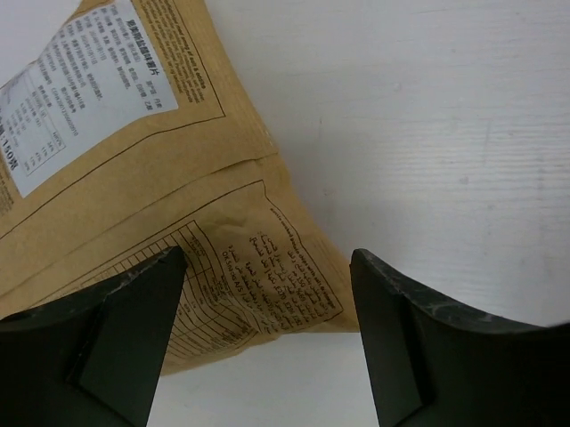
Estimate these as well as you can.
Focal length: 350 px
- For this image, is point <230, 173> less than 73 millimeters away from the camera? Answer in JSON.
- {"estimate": false}
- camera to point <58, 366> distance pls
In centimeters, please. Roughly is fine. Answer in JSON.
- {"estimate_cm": 7}
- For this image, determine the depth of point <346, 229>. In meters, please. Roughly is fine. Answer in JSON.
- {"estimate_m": 0.20}
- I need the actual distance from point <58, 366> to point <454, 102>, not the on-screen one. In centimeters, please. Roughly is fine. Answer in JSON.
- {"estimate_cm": 20}
